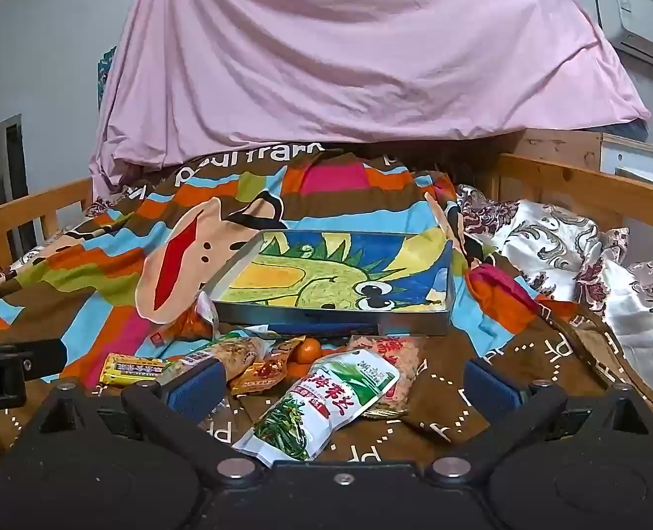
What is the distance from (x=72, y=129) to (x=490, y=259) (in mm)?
1503

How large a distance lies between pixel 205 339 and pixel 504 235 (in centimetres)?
51.3

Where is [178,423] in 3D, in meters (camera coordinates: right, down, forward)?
(-0.032, 0.033, 0.068)

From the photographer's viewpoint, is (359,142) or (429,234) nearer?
(429,234)

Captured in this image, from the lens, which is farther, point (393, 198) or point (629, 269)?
point (393, 198)

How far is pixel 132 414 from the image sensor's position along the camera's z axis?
0.073 metres

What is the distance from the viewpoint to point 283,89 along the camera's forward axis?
0.874 meters

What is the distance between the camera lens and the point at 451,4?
0.693 m

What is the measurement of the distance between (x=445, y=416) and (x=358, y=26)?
0.896 meters

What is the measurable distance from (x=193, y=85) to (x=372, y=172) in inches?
24.03

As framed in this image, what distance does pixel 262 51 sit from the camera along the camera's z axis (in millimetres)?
882

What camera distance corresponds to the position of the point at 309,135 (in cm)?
85.8

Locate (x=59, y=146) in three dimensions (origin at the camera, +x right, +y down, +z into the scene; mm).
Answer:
(-1098, -489, 1151)

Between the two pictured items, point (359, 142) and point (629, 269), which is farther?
point (359, 142)

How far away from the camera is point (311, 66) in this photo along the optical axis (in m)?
0.837

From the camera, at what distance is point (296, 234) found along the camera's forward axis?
0.692 metres

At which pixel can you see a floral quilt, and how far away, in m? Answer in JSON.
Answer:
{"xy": [636, 298], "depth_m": 0.274}

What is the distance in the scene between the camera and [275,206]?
0.746 metres
